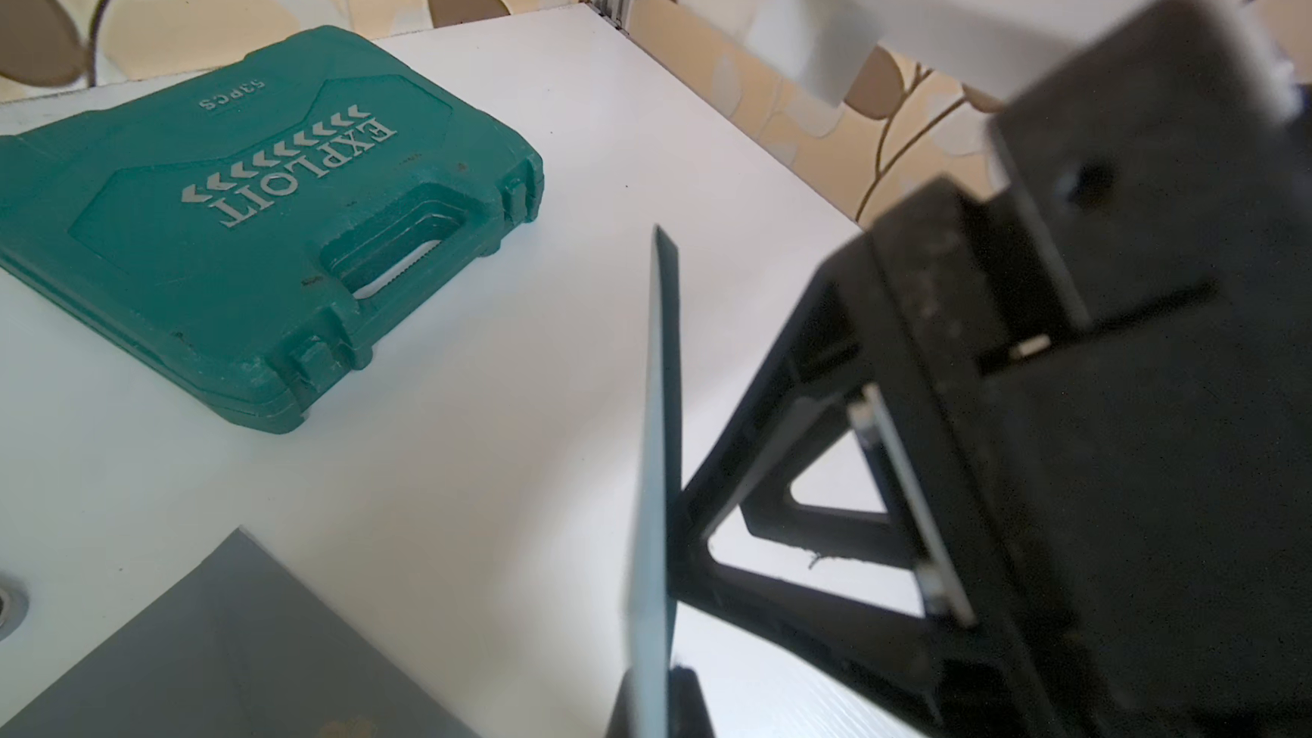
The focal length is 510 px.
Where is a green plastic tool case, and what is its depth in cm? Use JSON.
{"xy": [211, 215], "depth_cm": 26.1}
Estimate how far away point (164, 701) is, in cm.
20.5
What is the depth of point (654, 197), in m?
0.448
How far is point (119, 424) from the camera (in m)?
0.251
